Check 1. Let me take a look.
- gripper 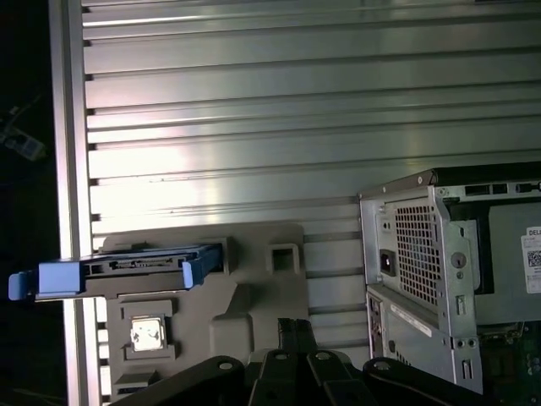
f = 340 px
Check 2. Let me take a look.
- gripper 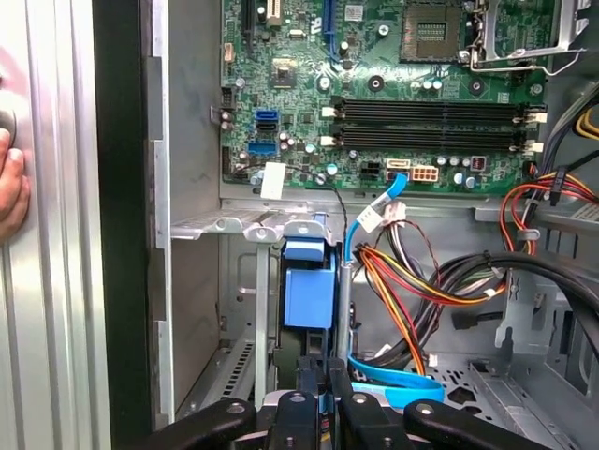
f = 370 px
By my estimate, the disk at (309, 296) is 163 mm from the camera.
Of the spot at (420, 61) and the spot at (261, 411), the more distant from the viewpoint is the spot at (420, 61).
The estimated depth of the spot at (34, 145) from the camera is 327 mm.
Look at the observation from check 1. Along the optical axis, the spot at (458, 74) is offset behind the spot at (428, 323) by 158 mm.
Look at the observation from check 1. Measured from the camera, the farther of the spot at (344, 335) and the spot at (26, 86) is the spot at (26, 86).
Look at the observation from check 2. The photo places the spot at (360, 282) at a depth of 318 mm.
